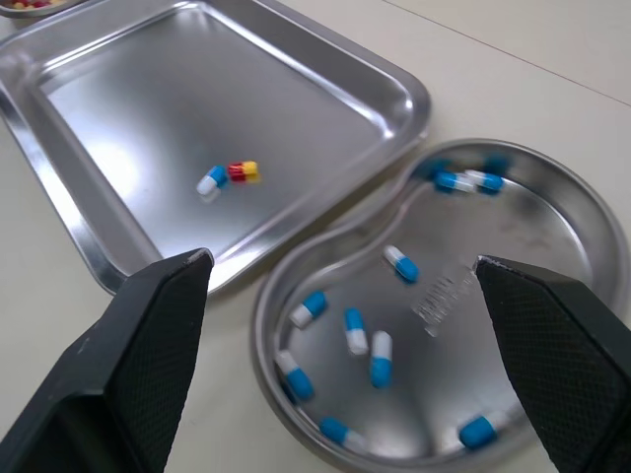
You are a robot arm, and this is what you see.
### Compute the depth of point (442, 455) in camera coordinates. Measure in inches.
Roughly 6 inches from the viewpoint.

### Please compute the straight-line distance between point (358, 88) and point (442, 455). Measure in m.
0.22 meters or so.

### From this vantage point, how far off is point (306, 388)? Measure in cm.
The camera is 16 centimeters from point (306, 388).

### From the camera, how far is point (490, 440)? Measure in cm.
Estimated at 15 centimeters.

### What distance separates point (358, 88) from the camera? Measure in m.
Point (358, 88) sits about 0.27 meters away.

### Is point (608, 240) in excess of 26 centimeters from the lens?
No

